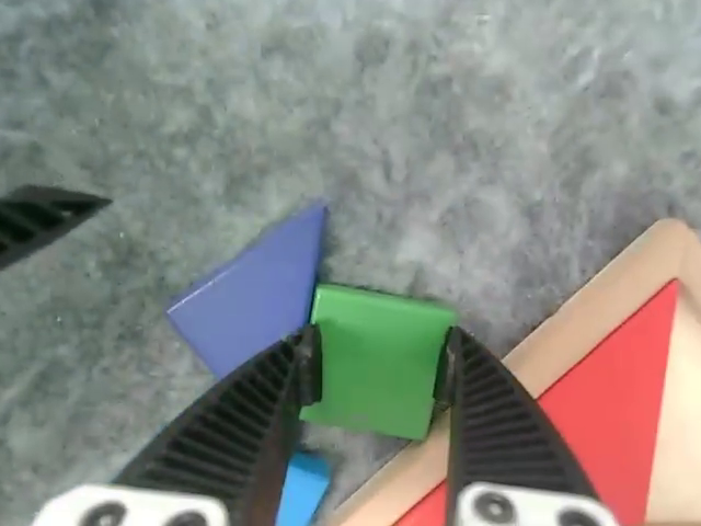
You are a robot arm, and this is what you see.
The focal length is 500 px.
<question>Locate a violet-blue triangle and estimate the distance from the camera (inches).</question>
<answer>257,297, 4.8 inches</answer>
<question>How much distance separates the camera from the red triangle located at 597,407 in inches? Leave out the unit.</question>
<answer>5.1</answer>
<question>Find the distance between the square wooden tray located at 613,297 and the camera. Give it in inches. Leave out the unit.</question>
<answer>4.9</answer>
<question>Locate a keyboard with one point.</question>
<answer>Keyboard not visible.</answer>
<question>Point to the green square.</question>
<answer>378,374</answer>
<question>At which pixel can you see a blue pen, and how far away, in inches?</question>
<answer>Blue pen not visible.</answer>
